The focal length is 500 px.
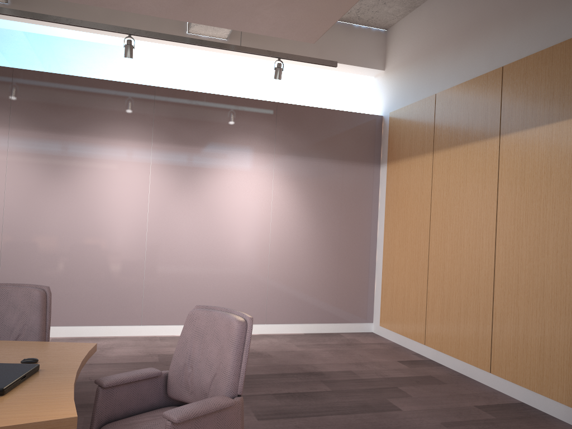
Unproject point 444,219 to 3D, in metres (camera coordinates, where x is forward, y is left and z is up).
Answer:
(5.47, -1.75, -0.05)

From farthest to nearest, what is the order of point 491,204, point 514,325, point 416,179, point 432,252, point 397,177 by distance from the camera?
point 397,177, point 416,179, point 432,252, point 491,204, point 514,325

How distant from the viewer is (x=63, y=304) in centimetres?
572

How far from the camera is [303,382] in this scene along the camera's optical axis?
4.51 m

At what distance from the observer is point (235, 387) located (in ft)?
7.64

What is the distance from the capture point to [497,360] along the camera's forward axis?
4569mm

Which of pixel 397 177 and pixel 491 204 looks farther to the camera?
pixel 397 177

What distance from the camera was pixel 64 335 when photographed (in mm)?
5729

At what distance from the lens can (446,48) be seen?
562 cm

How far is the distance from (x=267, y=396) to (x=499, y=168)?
2979 millimetres

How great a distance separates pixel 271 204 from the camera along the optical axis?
648 cm

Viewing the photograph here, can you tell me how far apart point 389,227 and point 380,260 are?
1.67ft

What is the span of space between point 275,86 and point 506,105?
3.23 meters

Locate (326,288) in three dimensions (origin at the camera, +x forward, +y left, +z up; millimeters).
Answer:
(6704, -548, -1002)

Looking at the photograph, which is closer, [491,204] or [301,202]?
[491,204]

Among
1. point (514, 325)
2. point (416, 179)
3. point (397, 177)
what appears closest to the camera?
point (514, 325)

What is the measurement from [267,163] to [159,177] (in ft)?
4.56

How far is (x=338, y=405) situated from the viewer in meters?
3.96

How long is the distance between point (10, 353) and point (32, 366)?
1.19ft

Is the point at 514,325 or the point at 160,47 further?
the point at 160,47

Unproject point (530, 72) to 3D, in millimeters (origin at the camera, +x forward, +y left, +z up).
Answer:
(4385, -2168, 1258)

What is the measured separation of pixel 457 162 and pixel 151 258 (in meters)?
3.71

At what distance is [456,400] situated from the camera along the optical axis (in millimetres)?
4217
